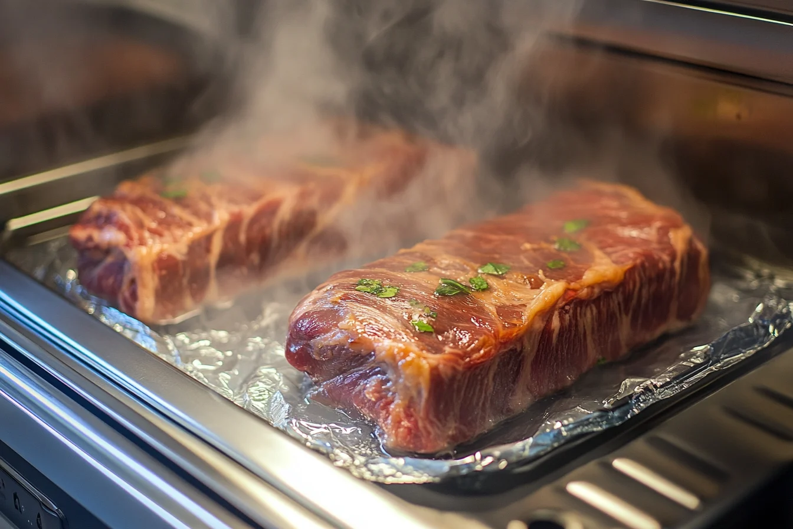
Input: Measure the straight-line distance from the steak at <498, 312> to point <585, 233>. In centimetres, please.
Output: 9.2 cm
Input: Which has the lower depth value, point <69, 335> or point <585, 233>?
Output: Point <69, 335>
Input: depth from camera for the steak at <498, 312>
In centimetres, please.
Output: 49.4 cm
